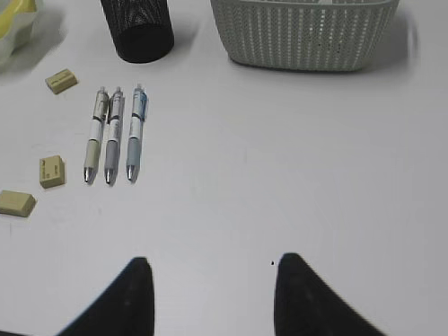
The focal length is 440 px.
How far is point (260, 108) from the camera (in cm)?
47.9
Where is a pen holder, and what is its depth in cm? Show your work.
Position in the image: (138, 30)
Endpoints: (110, 31), (172, 31)
Size in pixels = 172 - 110 = 62 px
Physical size ≈ 7.5 cm
Depth = focal length × physical size / size in pixels = 440 × 7.5 / 62 = 53.2 cm
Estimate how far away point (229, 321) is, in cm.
34.0
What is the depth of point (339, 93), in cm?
48.0
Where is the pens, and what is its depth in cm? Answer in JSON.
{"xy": [115, 135], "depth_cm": 46.6}
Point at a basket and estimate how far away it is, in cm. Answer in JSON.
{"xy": [303, 40], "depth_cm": 46.8}
